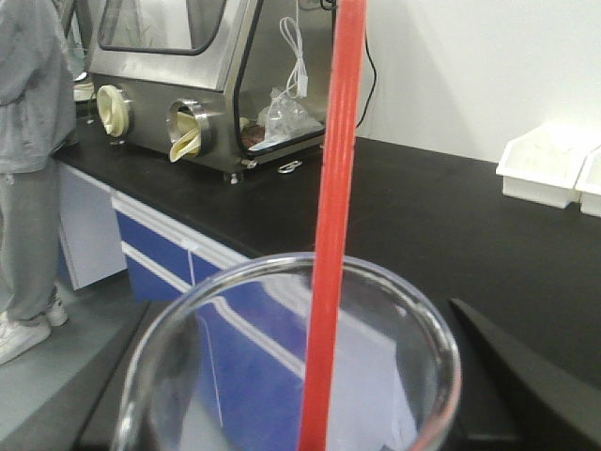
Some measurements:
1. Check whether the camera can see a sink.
No
